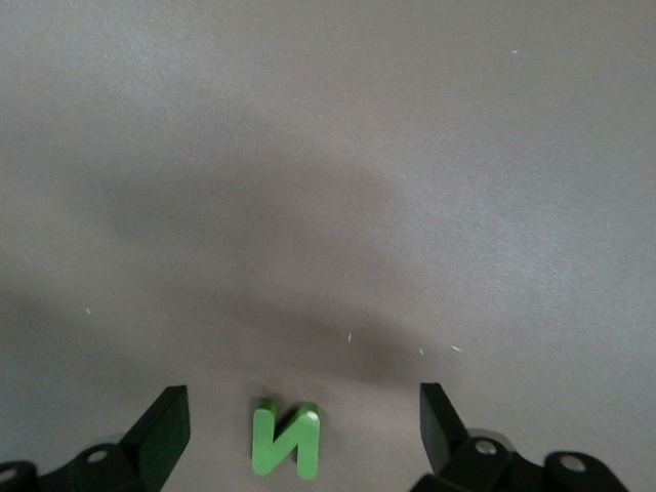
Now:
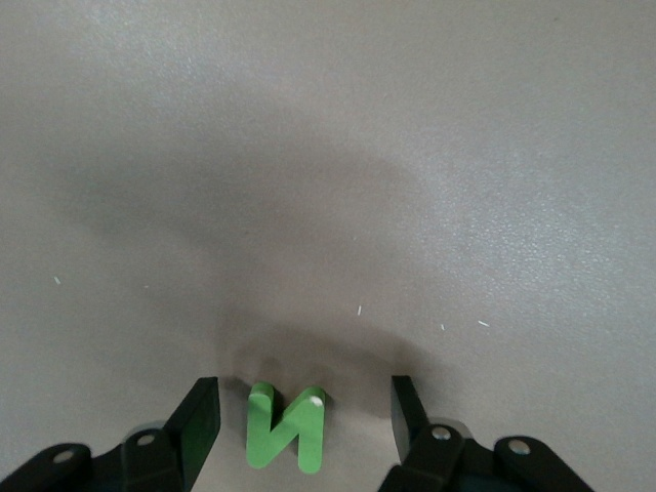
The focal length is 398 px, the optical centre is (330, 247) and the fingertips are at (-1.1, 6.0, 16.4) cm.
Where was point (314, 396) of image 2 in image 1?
[311, 412]
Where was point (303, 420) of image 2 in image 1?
[302, 433]
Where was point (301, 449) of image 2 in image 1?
[300, 458]
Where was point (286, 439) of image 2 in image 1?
[286, 449]
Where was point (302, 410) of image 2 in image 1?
[301, 424]
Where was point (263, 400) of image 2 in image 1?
[267, 415]
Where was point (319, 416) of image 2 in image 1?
[315, 429]
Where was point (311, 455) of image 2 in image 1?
[308, 463]
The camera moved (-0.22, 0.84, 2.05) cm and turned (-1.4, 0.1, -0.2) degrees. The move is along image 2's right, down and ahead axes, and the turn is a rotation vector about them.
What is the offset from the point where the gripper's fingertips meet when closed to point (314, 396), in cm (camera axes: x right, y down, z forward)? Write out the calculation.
In image 1: (311, 412)
Lens distortion: small
Without the rotation = (311, 412) rotated by (1.4, -0.1, 0.2) degrees = (310, 401)
Disparity in y = 401 - 396 = 5 px, too small to triangulate
Estimated depth: about 14.9 cm
Right of the camera = (x - centre x) * depth / focal length = (314 - 330) * 14.9 / 398 = -0.6 cm
Down from the camera = (y - centre y) * depth / focal length = (396 - 247) * 14.9 / 398 = 5.6 cm
From the fingertips = (right, down, depth) - fingertips = (-0.6, 5.6, 14.9) - (-1.1, 6.0, 16.4) = (0.5, -0.4, -1.5) cm
Between the fingers? yes
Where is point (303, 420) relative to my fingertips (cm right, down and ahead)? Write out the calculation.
In image 1: (302, 433)
Lens distortion: small
Without the rotation = (302, 433) rotated by (1.4, -0.1, 0.2) degrees = (301, 421)
Disparity in x = 301 - 303 = -2 px, too small to triangulate
Estimated depth: about 14.9 cm
Right of the camera = (x - centre x) * depth / focal length = (303 - 330) * 14.9 / 398 = -1.0 cm
Down from the camera = (y - centre y) * depth / focal length = (420 - 247) * 14.9 / 398 = 6.5 cm
From the fingertips = (right, down, depth) - fingertips = (-1.0, 6.5, 14.9) - (-1.1, 6.0, 16.4) = (0.1, 0.5, -1.5) cm
Between the fingers? yes
